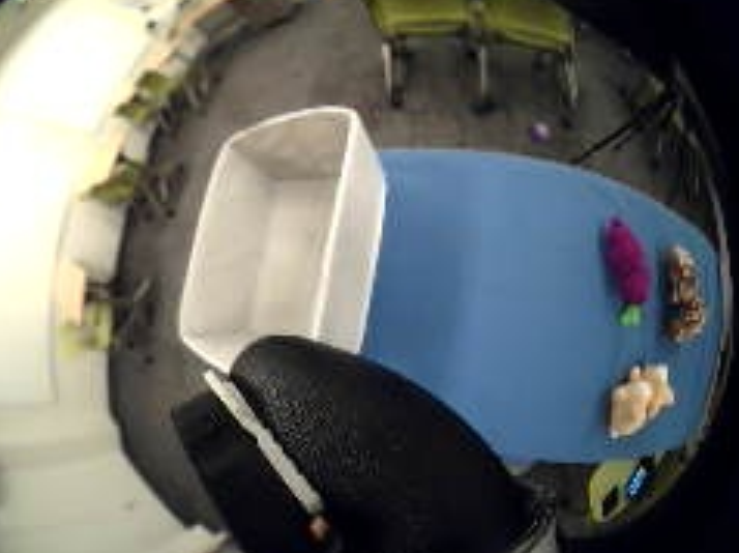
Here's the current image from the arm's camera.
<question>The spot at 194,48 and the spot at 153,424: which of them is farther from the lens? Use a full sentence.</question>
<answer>In terms of distance to the camera, between the spot at 194,48 and the spot at 153,424 the larger belongs to the spot at 194,48.</answer>
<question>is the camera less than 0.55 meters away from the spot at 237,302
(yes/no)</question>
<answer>Yes.</answer>
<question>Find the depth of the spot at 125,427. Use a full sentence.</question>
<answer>The distance from the camera to the spot at 125,427 comes out to 1.22 meters.</answer>
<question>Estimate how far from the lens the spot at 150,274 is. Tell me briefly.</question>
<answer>The depth at the spot at 150,274 is 1.36 meters.</answer>
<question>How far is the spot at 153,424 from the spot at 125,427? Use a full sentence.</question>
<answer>The direct distance between the spot at 153,424 and the spot at 125,427 works out to 0.59 meters.</answer>
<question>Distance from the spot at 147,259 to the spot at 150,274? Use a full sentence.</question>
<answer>A string stretched from the spot at 150,274 to the spot at 147,259 would measure 0.16 meters.</answer>
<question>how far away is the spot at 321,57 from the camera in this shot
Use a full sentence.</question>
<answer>Seen from the camera, the spot at 321,57 lies at a depth of 1.38 meters.</answer>
